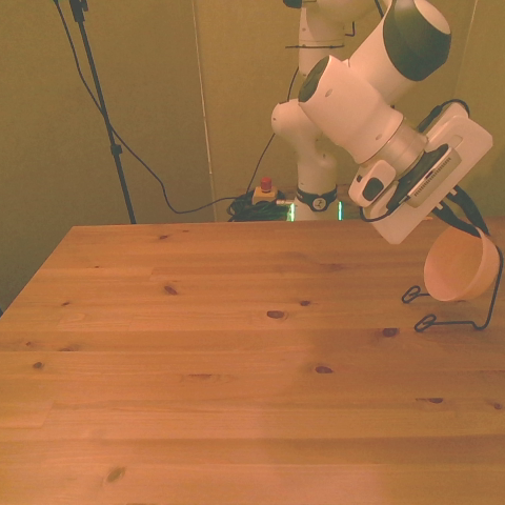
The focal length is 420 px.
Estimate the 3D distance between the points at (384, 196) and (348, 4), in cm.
34.7
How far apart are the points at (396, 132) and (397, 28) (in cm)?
12.5
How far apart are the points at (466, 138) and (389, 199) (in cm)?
12.7
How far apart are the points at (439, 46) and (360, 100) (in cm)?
11.6
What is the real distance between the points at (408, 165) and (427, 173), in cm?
4.8
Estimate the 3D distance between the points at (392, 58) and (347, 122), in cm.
10.1
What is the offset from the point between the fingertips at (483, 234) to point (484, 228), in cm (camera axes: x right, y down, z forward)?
-0.6, -0.7, -1.4
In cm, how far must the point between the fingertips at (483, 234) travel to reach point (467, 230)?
3.2
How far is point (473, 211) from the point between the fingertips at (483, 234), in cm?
4.5
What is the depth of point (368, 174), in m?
0.577
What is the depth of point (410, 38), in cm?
51.7
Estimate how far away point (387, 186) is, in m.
0.582
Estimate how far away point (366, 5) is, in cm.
68.4
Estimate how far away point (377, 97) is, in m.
0.542
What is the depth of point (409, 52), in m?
0.524
